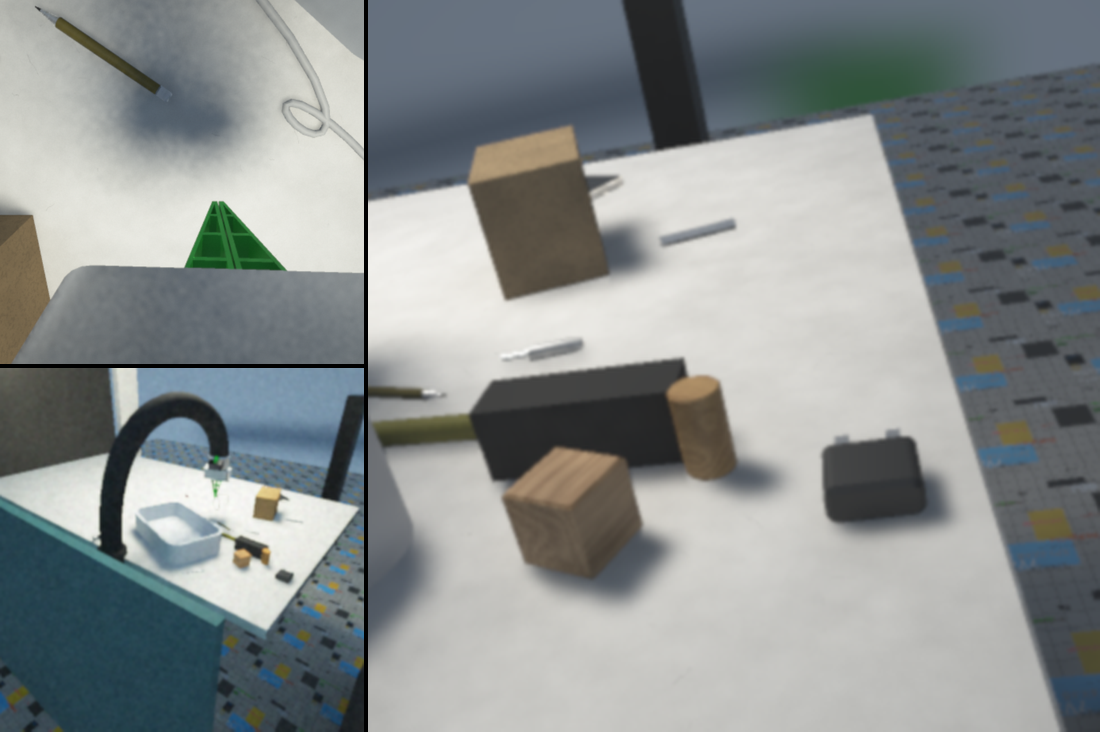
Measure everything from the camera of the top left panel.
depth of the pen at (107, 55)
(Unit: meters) 0.17m
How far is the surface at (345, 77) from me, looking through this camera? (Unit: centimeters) 18cm
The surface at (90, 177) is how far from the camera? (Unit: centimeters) 21cm
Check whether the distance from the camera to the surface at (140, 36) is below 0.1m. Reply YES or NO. NO
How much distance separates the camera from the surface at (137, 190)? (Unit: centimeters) 21cm
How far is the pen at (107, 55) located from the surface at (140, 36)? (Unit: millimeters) 24mm
